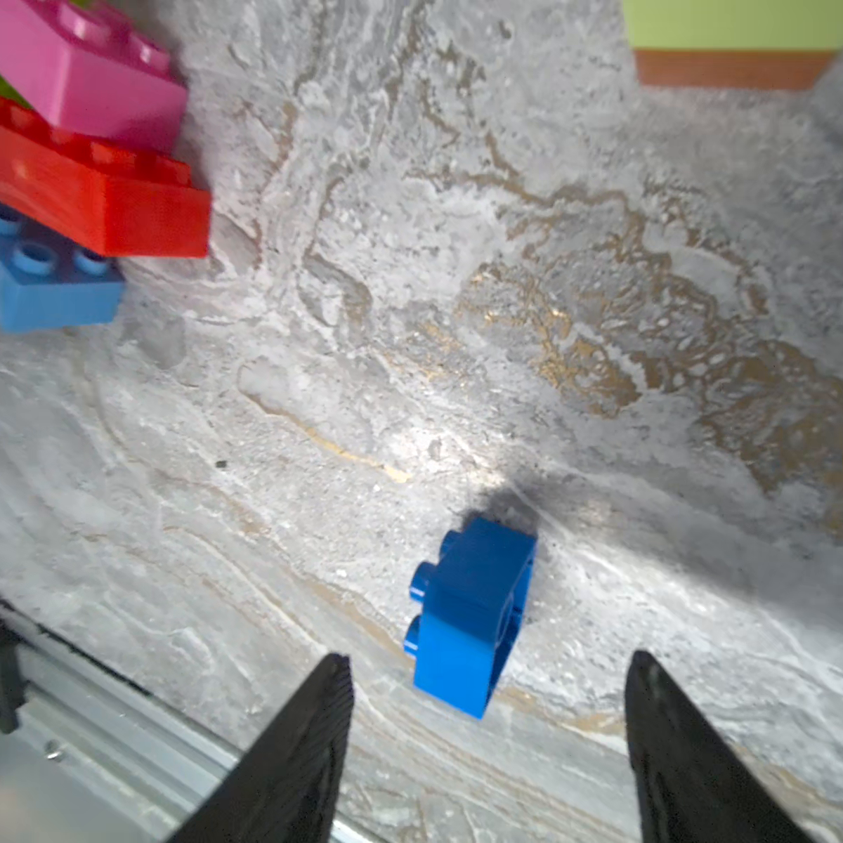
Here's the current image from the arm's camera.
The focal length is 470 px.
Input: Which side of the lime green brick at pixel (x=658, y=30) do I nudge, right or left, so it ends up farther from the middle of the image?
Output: left
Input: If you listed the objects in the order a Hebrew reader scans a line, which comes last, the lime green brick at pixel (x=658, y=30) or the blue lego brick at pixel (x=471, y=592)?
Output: the blue lego brick
